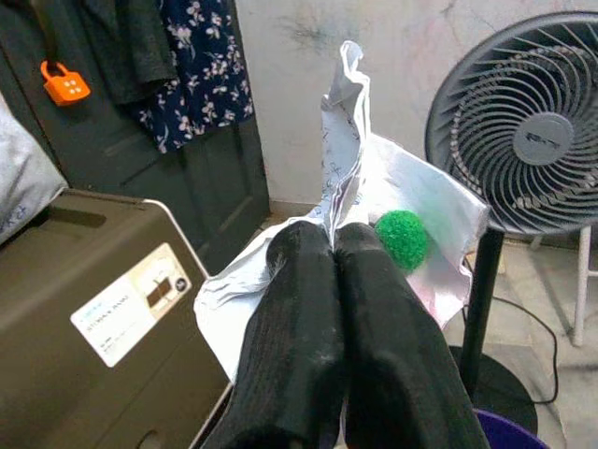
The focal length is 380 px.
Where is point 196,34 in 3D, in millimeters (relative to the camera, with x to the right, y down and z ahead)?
(-270, -500, 1010)

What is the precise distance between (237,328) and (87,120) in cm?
85.9

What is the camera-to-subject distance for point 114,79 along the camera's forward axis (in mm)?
834

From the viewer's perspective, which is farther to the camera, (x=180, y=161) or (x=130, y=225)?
(x=180, y=161)

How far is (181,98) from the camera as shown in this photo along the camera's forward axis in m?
0.99

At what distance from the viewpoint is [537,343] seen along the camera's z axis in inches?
38.32

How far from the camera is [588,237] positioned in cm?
93.7

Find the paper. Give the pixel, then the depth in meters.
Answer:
(373, 206), 0.122 meters

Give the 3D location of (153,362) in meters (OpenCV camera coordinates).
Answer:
(-0.121, 0.117, 0.318)

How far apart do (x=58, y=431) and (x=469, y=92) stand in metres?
0.52

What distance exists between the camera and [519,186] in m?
0.48

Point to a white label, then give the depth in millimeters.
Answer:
(132,305), 308 millimeters

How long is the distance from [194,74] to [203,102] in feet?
0.26

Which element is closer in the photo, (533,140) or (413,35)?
(533,140)

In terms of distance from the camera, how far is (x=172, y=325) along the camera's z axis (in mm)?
337

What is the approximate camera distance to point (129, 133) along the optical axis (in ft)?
3.02

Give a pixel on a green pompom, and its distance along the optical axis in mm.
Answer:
[404,238], 114 mm

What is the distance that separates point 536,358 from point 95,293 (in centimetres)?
103.0

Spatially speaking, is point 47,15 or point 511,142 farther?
point 47,15

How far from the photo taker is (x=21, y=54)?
67.5 cm
